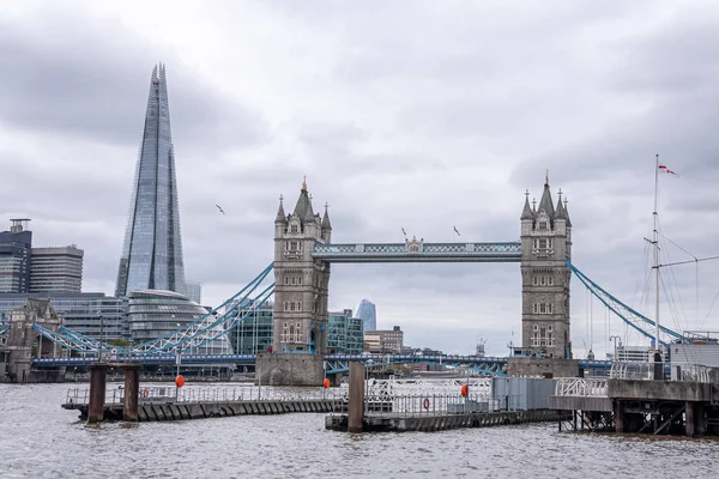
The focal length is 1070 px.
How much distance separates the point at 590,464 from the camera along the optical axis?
56.4 m

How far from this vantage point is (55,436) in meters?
66.1

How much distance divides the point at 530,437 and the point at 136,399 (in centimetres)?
2683

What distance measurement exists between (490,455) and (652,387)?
1333 centimetres

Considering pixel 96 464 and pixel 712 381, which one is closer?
pixel 96 464

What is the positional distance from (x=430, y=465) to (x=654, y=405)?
798 inches

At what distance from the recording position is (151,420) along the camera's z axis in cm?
7662

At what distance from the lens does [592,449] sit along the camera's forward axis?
62.3 meters

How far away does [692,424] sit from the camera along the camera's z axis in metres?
67.1

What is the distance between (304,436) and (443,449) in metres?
11.1

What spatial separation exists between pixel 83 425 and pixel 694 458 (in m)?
39.5

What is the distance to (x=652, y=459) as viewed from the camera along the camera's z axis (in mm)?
58062

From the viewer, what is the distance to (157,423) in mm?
75688

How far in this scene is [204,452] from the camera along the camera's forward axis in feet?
196

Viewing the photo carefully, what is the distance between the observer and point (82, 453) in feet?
188

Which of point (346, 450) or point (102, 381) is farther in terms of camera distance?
point (102, 381)

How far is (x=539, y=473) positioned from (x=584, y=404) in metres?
19.0

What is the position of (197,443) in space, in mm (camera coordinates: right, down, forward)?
(-9684, 12186, 63812)

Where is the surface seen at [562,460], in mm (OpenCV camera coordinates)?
(11046, 12024, 58188)

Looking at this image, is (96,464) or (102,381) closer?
(96,464)

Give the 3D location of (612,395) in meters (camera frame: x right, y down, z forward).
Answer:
(16.29, 10.05, 68.75)
